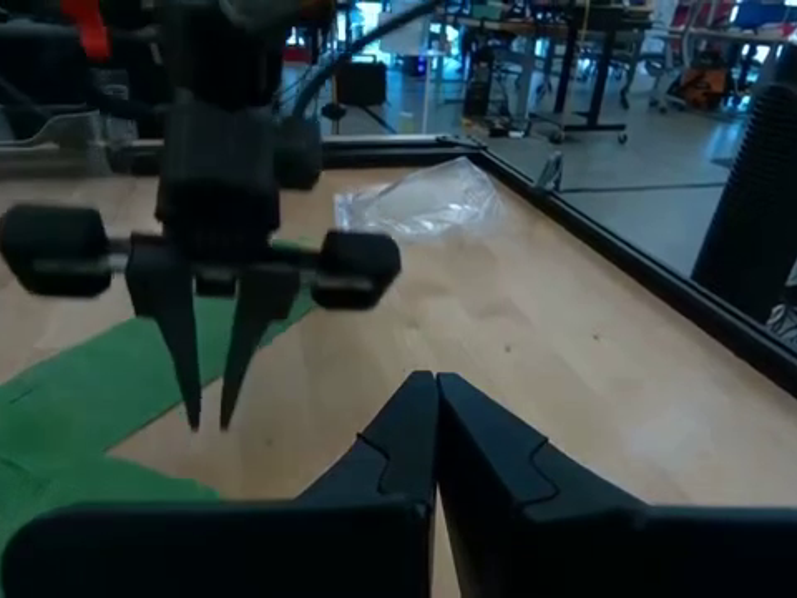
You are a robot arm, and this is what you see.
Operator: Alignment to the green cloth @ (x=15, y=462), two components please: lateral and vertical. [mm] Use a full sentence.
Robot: The end effector points straight at the green cloth after shifting 192 mm left and 110 mm down.
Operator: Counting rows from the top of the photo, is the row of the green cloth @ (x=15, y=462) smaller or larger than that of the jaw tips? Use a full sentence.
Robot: The row number is larger for the green cloth @ (x=15, y=462).
